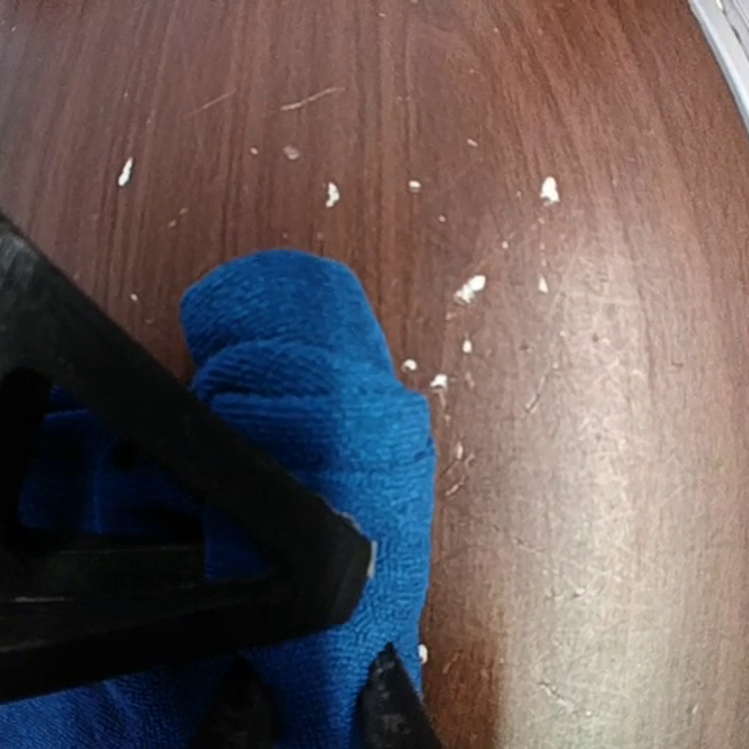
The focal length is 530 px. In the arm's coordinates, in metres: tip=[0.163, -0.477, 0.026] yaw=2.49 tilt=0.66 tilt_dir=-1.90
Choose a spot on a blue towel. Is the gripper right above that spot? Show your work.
Blue towel: pixel (298, 390)
Where the gripper would land: (332, 642)
Offset right in the image ≈ 0.002 m
Offset up in the image ≈ 0.050 m
Image right, in the arm's axes = (cos(yaw), sin(yaw)) = (cos(2.49), sin(2.49)) = (-0.795, 0.606)
Image up, in the arm's axes = (-sin(yaw), cos(yaw)) = (-0.606, -0.795)
Move = offset right × image right + offset up × image up = 0.002 × (-0.795, 0.606) + 0.050 × (-0.606, -0.795) = (-0.032, -0.039) m
Target = tip + move = (0.163, -0.477) + (-0.032, -0.039) = (0.131, -0.516) m
Distance to move = √((-0.032)² + (-0.039)²) = 0.050 m
Lined up (within 0.02 m)? 0.050 ≥ 0.02, so no
